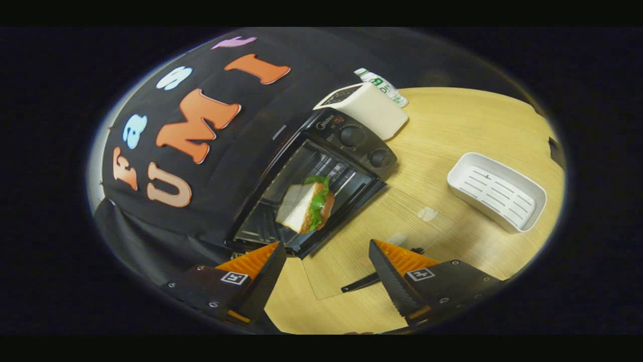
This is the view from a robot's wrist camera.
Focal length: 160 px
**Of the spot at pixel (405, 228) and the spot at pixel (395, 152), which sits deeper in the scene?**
the spot at pixel (395, 152)

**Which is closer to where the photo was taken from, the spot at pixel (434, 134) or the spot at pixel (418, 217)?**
the spot at pixel (418, 217)

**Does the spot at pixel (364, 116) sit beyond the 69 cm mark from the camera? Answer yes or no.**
no

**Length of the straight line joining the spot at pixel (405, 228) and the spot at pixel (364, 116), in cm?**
~25.9 cm

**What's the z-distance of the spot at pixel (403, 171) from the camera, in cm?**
~28.7 cm

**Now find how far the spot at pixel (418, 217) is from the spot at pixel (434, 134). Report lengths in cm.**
~20.3 cm

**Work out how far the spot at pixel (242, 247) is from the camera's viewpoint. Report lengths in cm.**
~26.1 cm

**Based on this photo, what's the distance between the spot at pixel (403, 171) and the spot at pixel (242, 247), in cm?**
~35.5 cm

